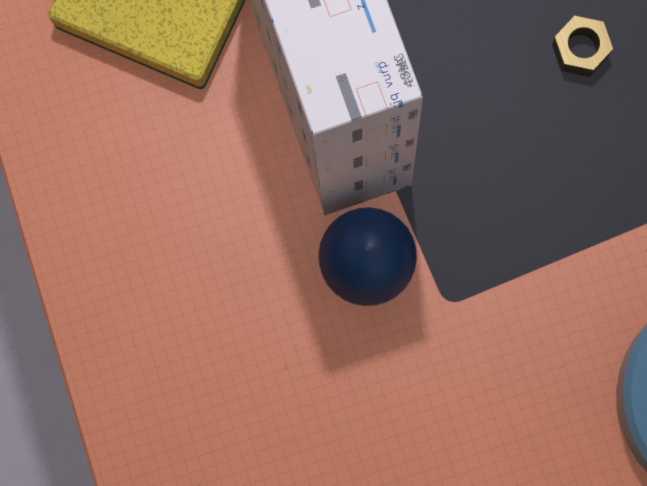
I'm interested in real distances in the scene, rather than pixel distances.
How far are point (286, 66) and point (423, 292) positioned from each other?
0.746 feet

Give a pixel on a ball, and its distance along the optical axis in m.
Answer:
(367, 256), 0.908 m

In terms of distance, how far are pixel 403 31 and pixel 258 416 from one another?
0.862ft

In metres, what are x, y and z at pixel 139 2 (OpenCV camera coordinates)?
(-0.116, -0.152, 0.975)

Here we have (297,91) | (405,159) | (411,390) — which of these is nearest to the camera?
(297,91)

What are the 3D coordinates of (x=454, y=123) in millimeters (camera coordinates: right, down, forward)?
(83, -76, 981)

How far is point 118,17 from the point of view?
974 millimetres

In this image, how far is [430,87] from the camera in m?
0.986

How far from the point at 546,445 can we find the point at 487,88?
22.8 centimetres

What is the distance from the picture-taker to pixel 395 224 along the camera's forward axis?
36.29 inches

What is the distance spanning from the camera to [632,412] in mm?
913

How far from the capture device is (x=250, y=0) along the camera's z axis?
966mm

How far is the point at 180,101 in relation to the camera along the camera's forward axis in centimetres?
98.9

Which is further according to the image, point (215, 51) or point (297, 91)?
point (215, 51)

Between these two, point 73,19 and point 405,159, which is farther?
point 73,19

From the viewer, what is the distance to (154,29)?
97.2 centimetres

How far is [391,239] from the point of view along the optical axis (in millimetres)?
913

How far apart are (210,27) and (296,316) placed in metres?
0.189
